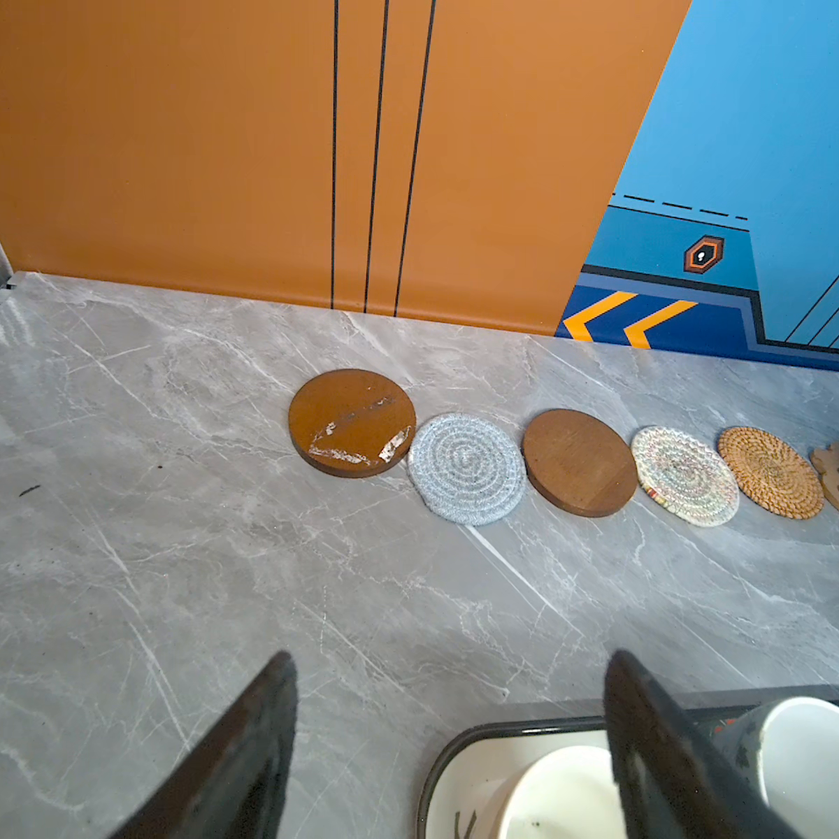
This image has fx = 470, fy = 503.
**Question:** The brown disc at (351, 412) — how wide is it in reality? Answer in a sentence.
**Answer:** The breadth of the brown disc at (351, 412) is about 10.7 centimetres.

